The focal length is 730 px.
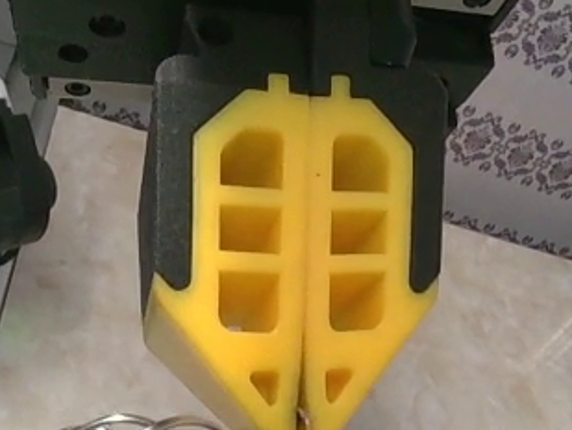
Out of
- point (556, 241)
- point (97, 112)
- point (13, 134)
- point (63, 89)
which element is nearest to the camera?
point (63, 89)

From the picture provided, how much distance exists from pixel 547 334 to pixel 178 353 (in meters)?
0.65

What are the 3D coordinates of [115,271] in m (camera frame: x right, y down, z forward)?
(-0.125, 0.042, 0.537)

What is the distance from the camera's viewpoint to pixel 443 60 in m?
0.16

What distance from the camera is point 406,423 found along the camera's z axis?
546mm

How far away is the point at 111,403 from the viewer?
0.46 m

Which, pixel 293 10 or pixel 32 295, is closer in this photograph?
pixel 293 10

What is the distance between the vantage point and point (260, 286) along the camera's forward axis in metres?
0.12

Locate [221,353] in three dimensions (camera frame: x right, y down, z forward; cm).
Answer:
(-1.1, 2.3, 11.9)

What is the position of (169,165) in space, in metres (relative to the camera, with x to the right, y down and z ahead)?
(-0.019, -0.008, 0.119)

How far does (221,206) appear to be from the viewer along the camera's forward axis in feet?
0.40

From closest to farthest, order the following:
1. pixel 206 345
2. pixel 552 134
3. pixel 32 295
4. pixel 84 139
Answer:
pixel 206 345 → pixel 32 295 → pixel 84 139 → pixel 552 134

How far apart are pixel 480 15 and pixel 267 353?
88 mm

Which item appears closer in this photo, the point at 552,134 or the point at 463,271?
the point at 463,271

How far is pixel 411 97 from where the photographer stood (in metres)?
0.13

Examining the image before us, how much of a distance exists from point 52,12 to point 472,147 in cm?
71.6

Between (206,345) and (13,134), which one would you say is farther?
(13,134)

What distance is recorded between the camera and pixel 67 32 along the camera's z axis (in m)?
0.14

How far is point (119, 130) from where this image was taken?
2.166ft

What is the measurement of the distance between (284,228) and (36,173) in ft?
0.96

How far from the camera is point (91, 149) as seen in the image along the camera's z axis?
0.62 metres
